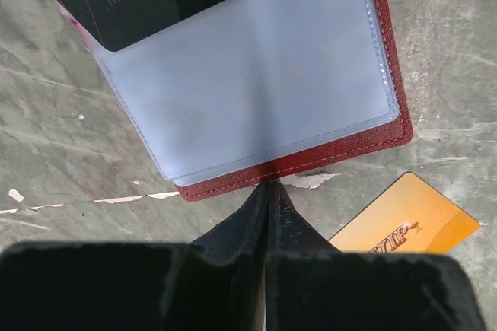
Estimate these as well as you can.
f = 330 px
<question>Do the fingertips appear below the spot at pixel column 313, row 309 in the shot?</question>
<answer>No</answer>
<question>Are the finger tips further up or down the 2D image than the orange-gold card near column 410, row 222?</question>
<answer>Up</answer>
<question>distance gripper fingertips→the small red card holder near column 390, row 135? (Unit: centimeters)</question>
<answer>About 5.6 centimeters</answer>
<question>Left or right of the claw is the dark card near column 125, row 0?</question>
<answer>Left</answer>
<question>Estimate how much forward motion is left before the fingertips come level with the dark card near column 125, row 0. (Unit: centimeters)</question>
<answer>About 2.0 centimeters</answer>
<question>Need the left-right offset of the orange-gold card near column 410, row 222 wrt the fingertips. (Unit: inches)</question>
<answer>2.7 inches right</answer>
